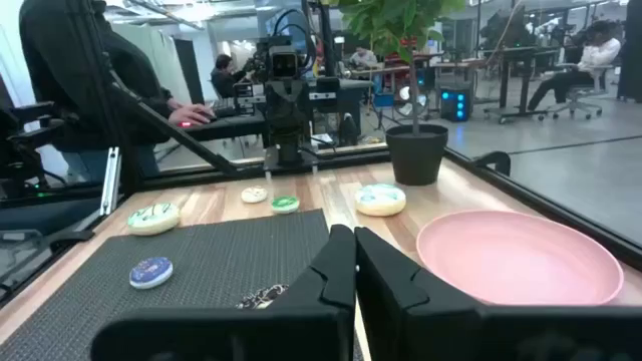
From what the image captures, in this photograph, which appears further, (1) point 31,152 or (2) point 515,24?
(2) point 515,24

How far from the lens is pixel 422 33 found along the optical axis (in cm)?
51.1

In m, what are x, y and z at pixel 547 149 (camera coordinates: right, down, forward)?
(2.231, -0.329, 3.210)

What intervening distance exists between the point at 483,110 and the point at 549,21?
111.6 cm

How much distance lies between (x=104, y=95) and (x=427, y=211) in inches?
26.16

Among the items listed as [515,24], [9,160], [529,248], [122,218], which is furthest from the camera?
[515,24]

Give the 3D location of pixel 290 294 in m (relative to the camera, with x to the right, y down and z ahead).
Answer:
(-0.006, 0.022, 0.063)

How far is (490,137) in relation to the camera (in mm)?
3416

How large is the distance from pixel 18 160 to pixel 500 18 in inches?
170.72

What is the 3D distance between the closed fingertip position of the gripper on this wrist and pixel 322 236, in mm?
368

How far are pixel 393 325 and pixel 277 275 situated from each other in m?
0.34

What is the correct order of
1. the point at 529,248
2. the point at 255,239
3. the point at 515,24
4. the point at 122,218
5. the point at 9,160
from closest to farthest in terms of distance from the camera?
the point at 529,248
the point at 255,239
the point at 122,218
the point at 9,160
the point at 515,24

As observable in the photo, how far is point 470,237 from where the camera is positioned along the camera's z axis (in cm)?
42.4

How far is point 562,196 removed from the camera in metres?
2.31

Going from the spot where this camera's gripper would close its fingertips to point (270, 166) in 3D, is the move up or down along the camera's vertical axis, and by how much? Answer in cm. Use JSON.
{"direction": "up", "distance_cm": 5.5}

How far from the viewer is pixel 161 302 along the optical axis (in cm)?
36.3

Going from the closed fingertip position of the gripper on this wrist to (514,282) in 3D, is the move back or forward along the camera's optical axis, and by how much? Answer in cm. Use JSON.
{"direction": "forward", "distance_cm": 22.8}

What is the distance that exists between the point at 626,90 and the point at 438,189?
4262 mm

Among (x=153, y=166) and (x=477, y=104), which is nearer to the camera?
(x=153, y=166)

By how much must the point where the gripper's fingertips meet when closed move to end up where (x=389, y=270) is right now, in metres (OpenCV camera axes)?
(0.005, 0.001, -0.036)

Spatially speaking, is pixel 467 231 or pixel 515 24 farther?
pixel 515 24

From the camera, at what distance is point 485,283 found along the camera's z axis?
337 mm

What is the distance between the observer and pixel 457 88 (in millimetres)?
3777

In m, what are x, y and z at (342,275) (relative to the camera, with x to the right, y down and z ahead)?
(0.004, 0.020, 0.071)

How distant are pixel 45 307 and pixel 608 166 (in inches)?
141.70

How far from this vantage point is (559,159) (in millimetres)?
2957

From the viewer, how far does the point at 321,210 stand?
1.813 ft
